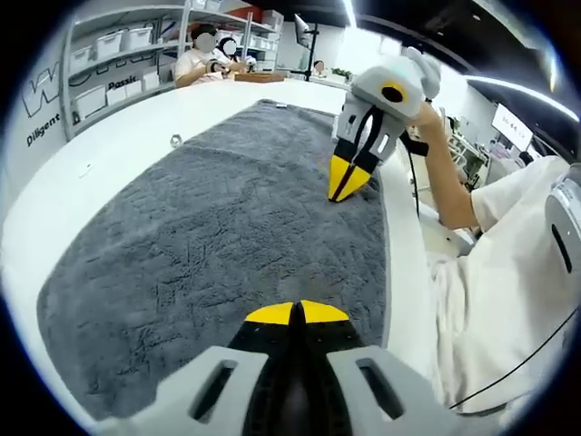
- the point at x=180, y=161 depth (cm): 23
- depth to the point at x=223, y=220 (cm): 17
- measured depth of the grey towel near x=218, y=209 (cm): 18
- camera-to-point at x=331, y=189 distance (cm): 21
- which farther the point at x=349, y=205 or the point at x=194, y=109: point at x=194, y=109
